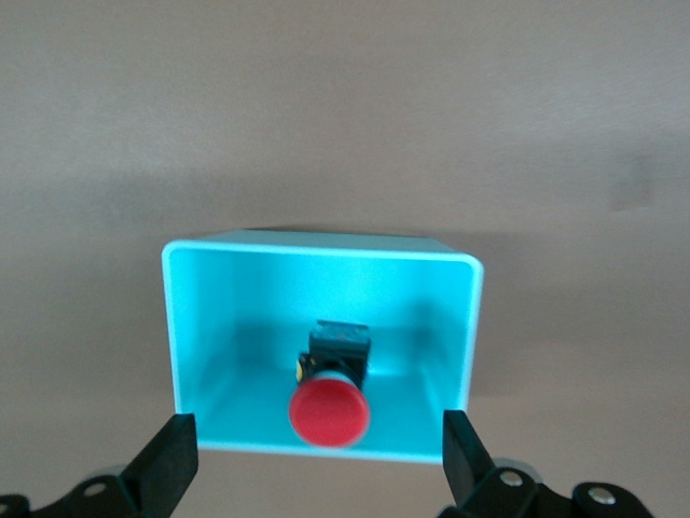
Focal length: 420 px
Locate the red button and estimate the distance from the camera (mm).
(329, 411), 197 mm
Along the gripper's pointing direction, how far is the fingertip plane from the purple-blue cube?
no purple-blue cube in view
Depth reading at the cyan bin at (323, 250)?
195 mm
